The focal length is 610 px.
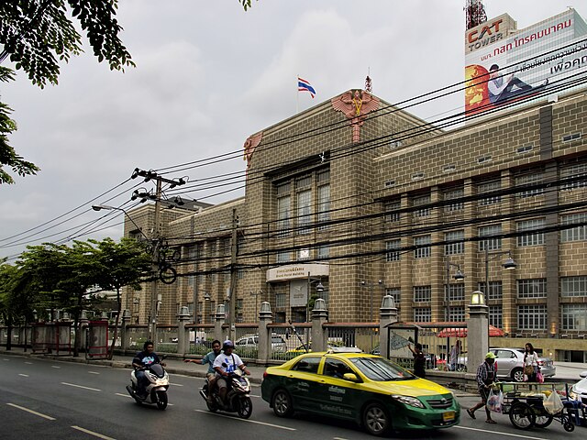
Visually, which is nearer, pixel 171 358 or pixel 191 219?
pixel 171 358

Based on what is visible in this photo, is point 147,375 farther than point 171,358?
No

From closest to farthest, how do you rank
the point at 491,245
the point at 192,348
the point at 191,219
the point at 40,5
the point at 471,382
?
the point at 40,5 → the point at 471,382 → the point at 192,348 → the point at 491,245 → the point at 191,219

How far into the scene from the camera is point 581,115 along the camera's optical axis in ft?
128

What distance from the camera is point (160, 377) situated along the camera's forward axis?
1458cm

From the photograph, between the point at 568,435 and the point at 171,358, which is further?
the point at 171,358

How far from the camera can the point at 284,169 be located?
57.4m

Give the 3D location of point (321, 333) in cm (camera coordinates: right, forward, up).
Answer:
(115, 2502, -465)

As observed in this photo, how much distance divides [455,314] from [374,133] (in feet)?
53.3

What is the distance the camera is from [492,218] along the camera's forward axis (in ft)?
68.3

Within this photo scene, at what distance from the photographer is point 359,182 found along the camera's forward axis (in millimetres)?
50375

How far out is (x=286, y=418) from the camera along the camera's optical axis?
43.4 ft

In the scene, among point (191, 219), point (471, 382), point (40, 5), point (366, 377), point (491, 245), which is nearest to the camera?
point (40, 5)

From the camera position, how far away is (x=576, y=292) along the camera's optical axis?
39875 mm

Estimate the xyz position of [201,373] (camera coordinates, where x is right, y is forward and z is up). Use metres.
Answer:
(-3.81, 25.20, -6.35)

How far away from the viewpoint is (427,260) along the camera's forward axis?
4806cm

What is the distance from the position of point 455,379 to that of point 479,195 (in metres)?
6.16

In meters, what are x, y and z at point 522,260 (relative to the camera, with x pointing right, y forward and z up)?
(16.05, 42.75, -2.86)

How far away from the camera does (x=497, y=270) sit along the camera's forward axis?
43.9 meters

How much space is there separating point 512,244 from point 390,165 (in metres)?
12.1

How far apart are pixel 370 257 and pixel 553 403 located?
3862cm

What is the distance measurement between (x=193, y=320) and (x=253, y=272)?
655 inches

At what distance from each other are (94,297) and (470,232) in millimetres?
26933
